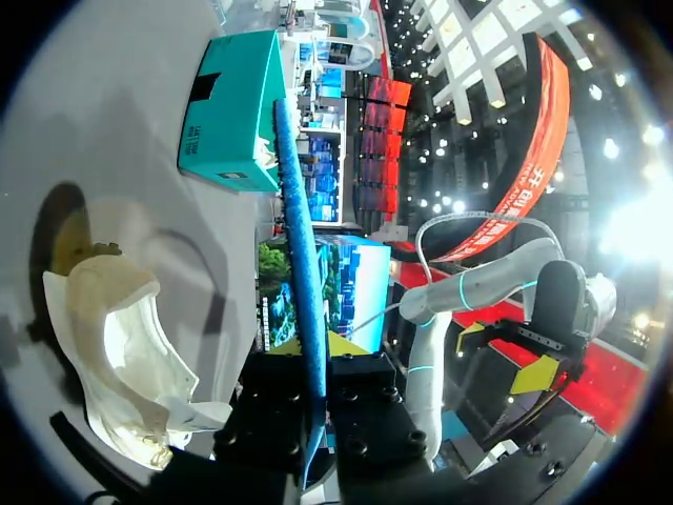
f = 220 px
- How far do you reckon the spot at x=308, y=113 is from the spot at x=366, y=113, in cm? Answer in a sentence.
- In the real scene, the spot at x=308, y=113 and the spot at x=366, y=113 are separated by 197.6cm, point to point.
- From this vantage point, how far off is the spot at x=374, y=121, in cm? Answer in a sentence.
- Relative to the camera, the spot at x=374, y=121 sits at a depth of 653.1cm.
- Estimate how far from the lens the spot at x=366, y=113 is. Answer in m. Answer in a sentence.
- The spot at x=366, y=113 lies at roughly 6.438m from the camera.
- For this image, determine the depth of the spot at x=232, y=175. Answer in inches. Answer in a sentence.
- The z-distance from the camera to the spot at x=232, y=175 is 15.5in.
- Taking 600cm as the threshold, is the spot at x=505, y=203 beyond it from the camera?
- nope
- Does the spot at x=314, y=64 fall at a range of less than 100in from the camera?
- nope
